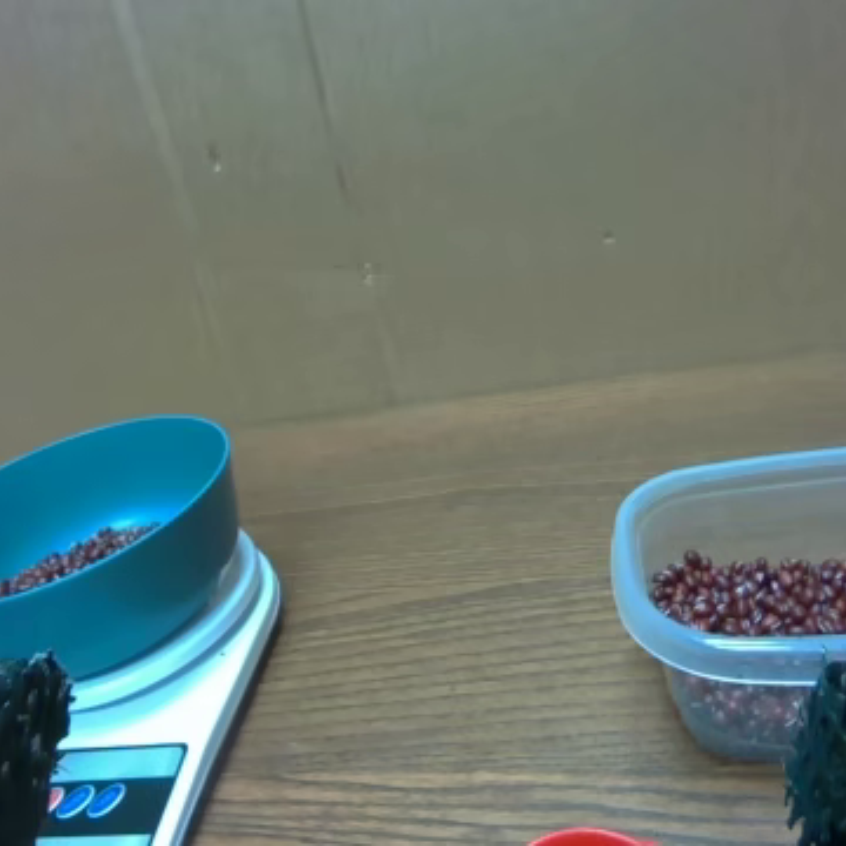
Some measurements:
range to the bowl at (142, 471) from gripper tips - 39.5 cm.
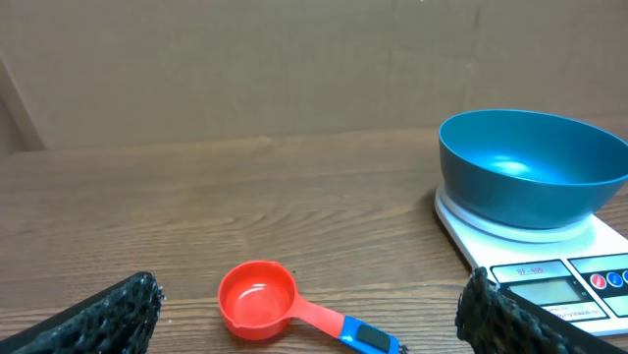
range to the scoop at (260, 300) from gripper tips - 20.2 cm.
